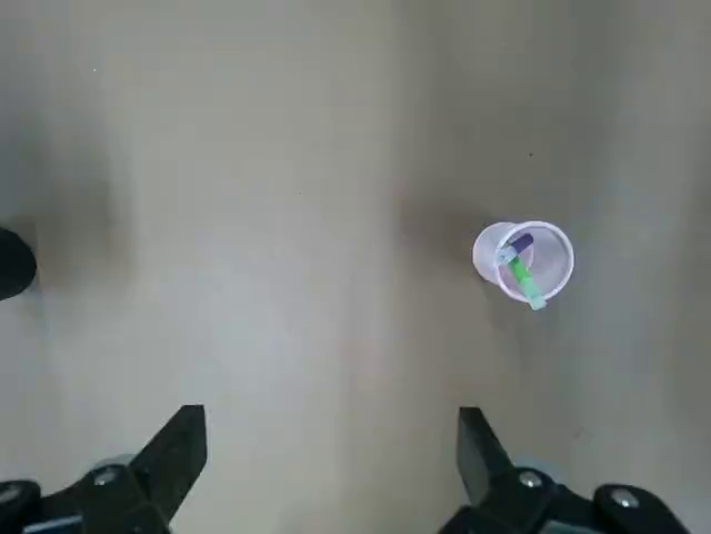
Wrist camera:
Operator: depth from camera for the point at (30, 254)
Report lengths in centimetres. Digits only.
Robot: 54.7
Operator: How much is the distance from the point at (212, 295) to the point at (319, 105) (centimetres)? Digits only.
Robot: 27.9
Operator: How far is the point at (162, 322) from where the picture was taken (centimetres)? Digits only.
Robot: 57.0
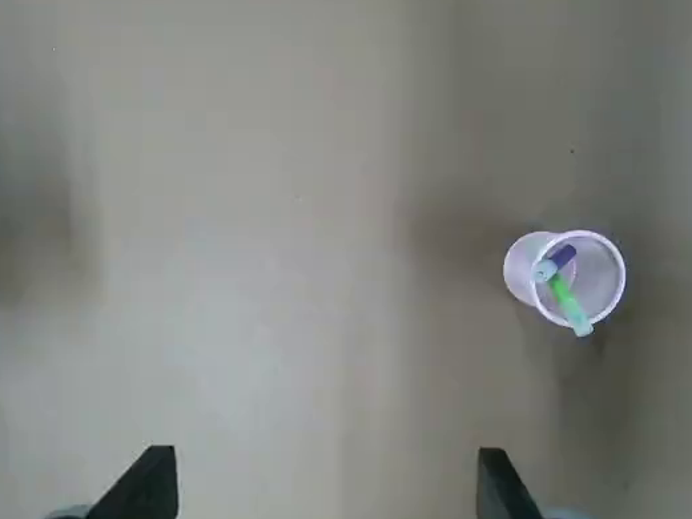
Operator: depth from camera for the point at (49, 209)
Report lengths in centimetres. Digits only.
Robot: 55.6
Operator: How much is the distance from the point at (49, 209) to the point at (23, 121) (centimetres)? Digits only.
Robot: 9.2
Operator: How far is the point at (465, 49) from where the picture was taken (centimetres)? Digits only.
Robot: 54.2
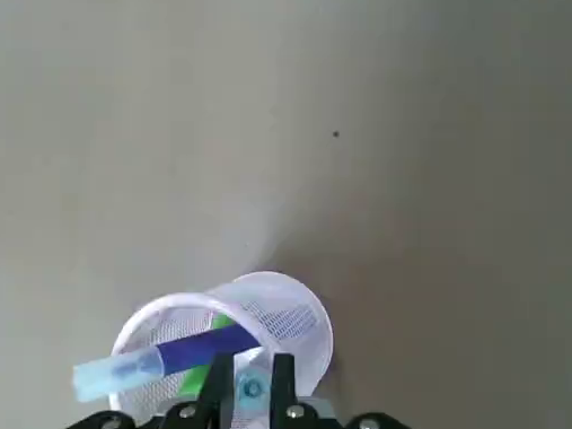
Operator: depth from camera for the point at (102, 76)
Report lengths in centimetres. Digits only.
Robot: 30.2
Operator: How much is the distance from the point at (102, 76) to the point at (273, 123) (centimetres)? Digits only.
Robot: 13.0
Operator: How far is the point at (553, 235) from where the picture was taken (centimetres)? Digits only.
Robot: 22.6
